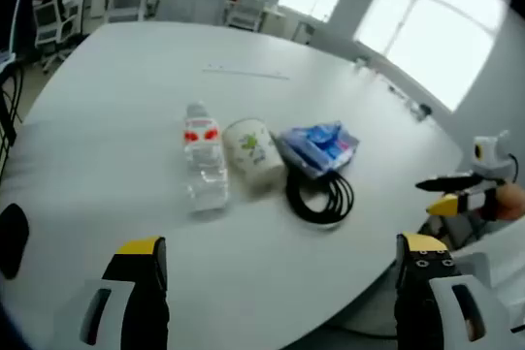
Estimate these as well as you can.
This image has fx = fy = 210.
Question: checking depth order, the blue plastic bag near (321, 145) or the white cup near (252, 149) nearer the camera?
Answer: The white cup.

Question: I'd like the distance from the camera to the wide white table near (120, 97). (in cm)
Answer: About 31.4 centimetres.

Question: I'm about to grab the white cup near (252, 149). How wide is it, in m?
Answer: About 0.060 metres.

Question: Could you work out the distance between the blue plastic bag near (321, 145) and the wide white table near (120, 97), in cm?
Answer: About 39.4 centimetres.

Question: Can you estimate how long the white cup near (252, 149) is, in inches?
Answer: About 3.9 inches.

